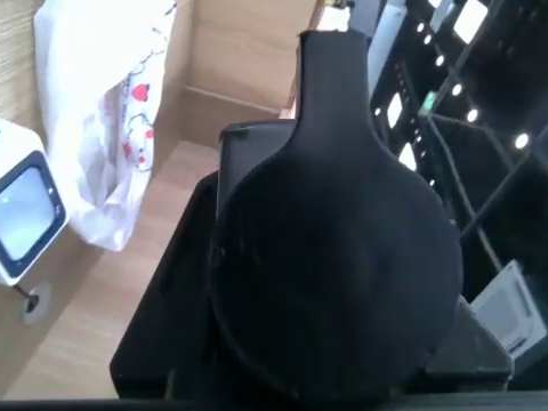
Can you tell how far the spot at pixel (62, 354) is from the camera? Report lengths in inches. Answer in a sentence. The z-distance from the camera to the spot at pixel (62, 354) is 20 inches.
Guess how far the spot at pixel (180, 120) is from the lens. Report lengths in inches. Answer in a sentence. The range from the camera to the spot at pixel (180, 120) is 36 inches.
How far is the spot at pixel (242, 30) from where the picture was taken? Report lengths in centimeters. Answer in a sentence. The range from the camera to the spot at pixel (242, 30) is 80 centimeters.
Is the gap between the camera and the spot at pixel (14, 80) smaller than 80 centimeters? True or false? True.
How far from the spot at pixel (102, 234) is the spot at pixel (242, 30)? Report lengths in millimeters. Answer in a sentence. The spot at pixel (102, 234) lies at a distance from the spot at pixel (242, 30) of about 543 millimeters.
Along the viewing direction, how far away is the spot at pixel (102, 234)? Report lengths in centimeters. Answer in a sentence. The spot at pixel (102, 234) appears at a camera distance of 50 centimeters.
